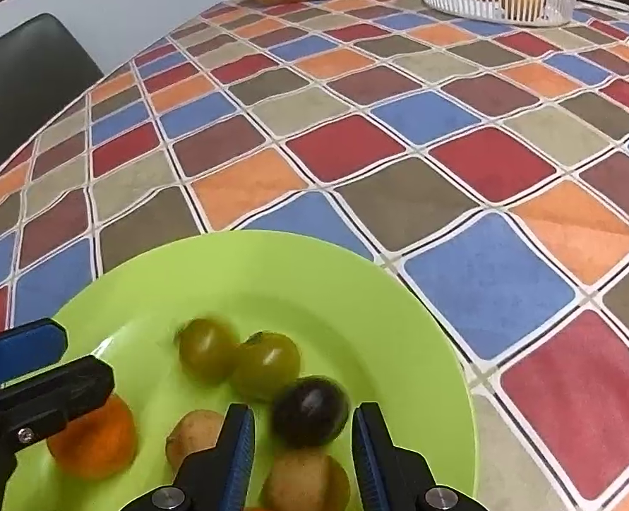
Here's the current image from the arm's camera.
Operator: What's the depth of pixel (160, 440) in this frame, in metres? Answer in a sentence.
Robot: Pixel (160, 440) lies at roughly 0.165 m from the camera.
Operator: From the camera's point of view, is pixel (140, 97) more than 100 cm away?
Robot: no
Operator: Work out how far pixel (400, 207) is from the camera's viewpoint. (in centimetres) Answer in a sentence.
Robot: Pixel (400, 207) lies at roughly 24.9 cm from the camera.
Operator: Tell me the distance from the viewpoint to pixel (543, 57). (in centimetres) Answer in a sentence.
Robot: Relative to the camera, pixel (543, 57) sits at a depth of 39.4 cm.
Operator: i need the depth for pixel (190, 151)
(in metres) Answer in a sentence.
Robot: The range from the camera to pixel (190, 151) is 0.339 m.
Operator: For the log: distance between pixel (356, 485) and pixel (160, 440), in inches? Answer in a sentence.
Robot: A string stretched from pixel (356, 485) to pixel (160, 440) would measure 3.4 in.
